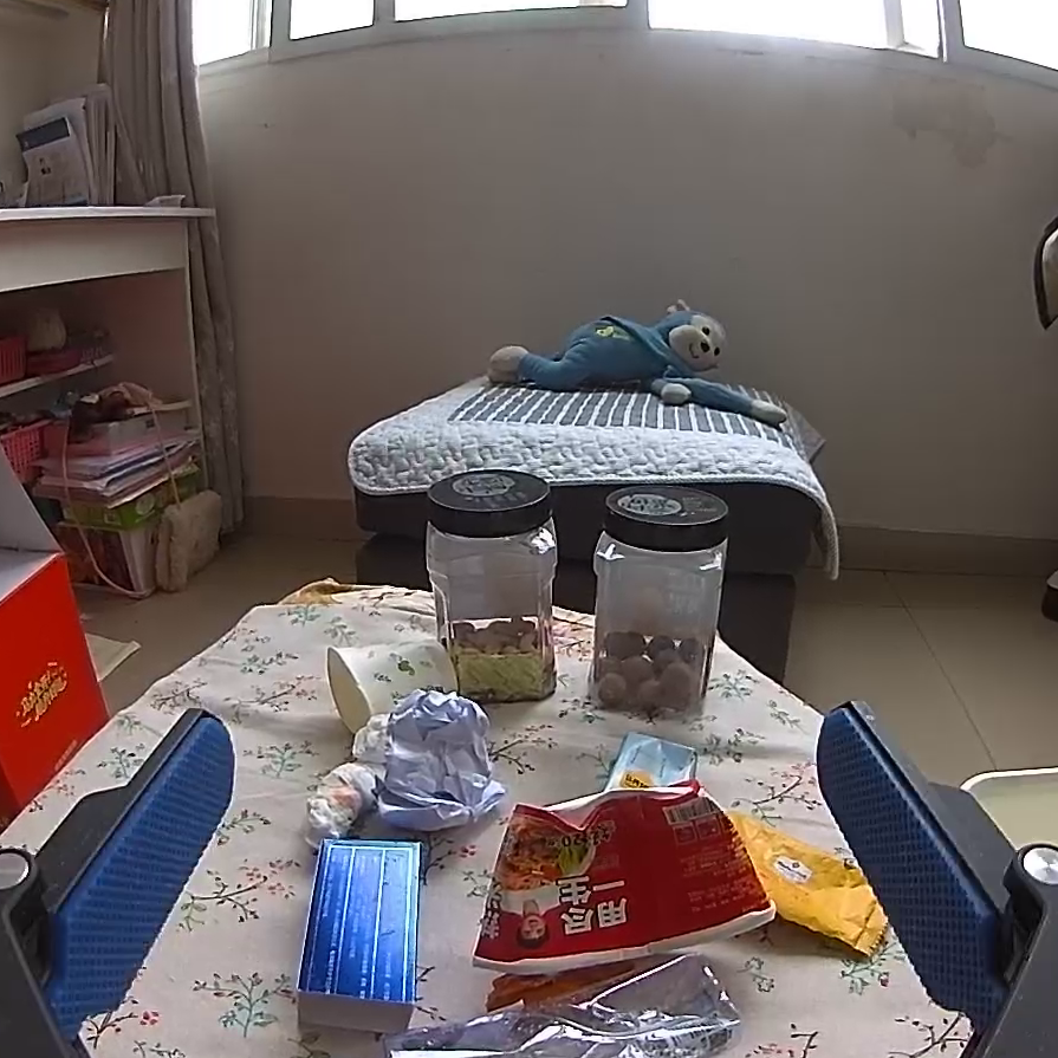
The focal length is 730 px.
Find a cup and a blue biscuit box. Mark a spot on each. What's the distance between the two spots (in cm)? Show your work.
Cup: at (365, 673), depth ≈ 50.7 cm
Blue biscuit box: at (365, 897), depth ≈ 32.7 cm
Gap in the image plane ≈ 8.7 cm
Depth gap = 50.7 - 32.7 = 18.0 cm
Straight-line distance = √(gap in the image plane² + depth gap²) = √(8.7² + 18.0²) = 20.0 cm
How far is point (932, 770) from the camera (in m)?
0.813
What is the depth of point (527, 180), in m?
1.287
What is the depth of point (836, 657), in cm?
109.5
